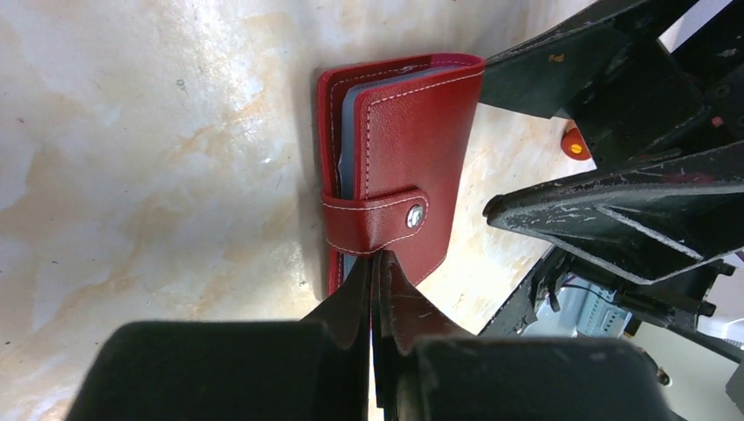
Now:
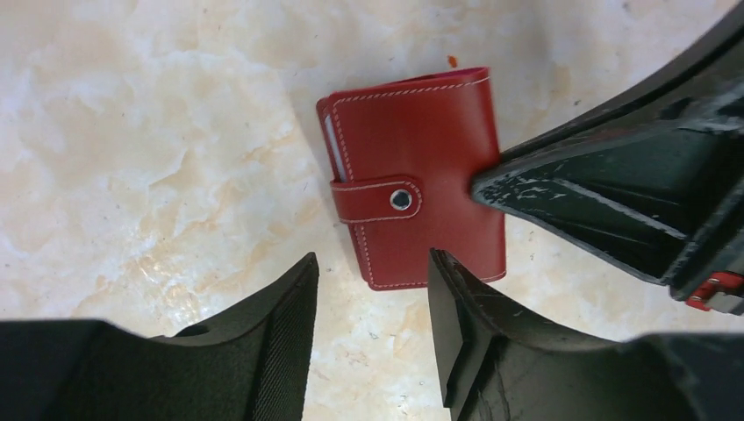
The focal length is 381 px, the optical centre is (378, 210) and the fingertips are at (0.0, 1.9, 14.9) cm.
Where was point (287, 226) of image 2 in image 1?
[250, 246]
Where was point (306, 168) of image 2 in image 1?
[281, 154]
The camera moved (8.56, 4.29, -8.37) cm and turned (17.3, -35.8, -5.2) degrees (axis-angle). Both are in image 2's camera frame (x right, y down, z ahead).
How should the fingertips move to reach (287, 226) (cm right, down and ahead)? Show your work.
In image 1: (250, 246)
Lens distortion: small
Without the rotation = (250, 246) rotated by (-17.3, 35.8, 5.2) degrees = (489, 371)
Parallax in x = 489 - 287 = 202 px
Pixels from centre = 489 - 378 = 111 px
Depth = (focal length · move right - pixels from centre · move ahead) / parallax = (381 · 8.56 - 111 · (-8.37)) / 202 = (3261.36 - (-929.07)) / 202 = 4190.43 / 202 = 20.7 cm
Right of the camera = (x - centre x) · depth / focal length = (287 - 378) · 20.7 / 381 = -4.9 cm
Down from the camera = (y - centre y) · depth / focal length = (226 - 210) · 20.7 / 381 = 0.9 cm
From the fingertips = (right, down, depth) - fingertips = (-4.9, 0.9, 20.7) - (0.0, 1.9, 14.9) = (-4.9, -1.0, 5.8) cm
Would the fingertips close on that exact spot? no
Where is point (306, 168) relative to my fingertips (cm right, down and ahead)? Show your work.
In image 1: (281, 154)
Lens distortion: small
Without the rotation = (281, 154) rotated by (-17.3, 35.8, 5.2) degrees = (530, 277)
Parallax in x = 530 - 306 = 224 px
Pixels from centre = 530 - 378 = 152 px
Depth = (focal length · move right - pixels from centre · move ahead) / parallax = (381 · 8.56 - 152 · (-8.37)) / 224 = (3261.36 - (-1272.24)) / 224 = 4533.6 / 224 = 20.2 cm
Right of the camera = (x - centre x) · depth / focal length = (306 - 378) · 20.2 / 381 = -3.8 cm
Down from the camera = (y - centre y) · depth / focal length = (168 - 210) · 20.2 / 381 = -2.2 cm
From the fingertips = (right, down, depth) - fingertips = (-3.8, -2.2, 20.2) - (0.0, 1.9, 14.9) = (-3.8, -4.1, 5.3) cm
Would the fingertips close on that exact spot? no
